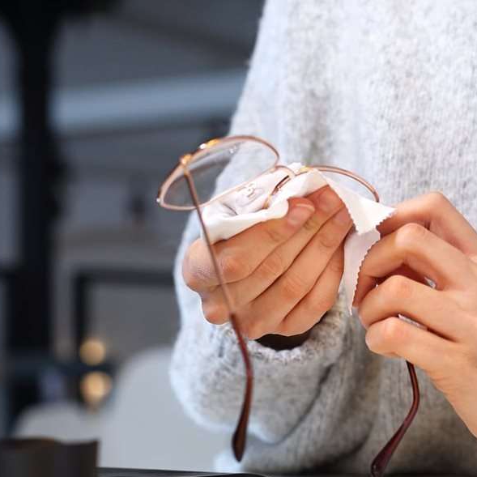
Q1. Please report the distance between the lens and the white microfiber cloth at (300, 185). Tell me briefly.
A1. Around 27.2 in.

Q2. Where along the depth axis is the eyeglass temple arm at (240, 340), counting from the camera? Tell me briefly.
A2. Looks like 26.2 in.

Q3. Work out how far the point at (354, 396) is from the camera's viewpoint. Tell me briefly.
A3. 34.6 in or so.

